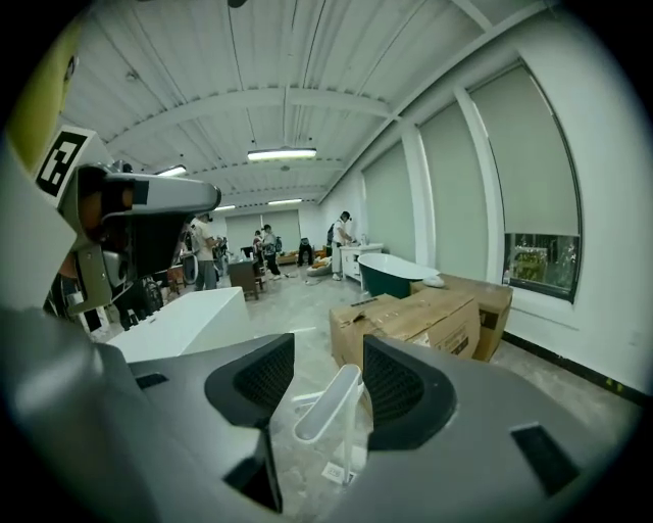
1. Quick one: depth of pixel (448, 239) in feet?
5.2 feet
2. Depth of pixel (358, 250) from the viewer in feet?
9.1 feet
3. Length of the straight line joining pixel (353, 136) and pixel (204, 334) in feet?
11.2 feet
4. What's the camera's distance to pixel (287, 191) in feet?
15.3 feet
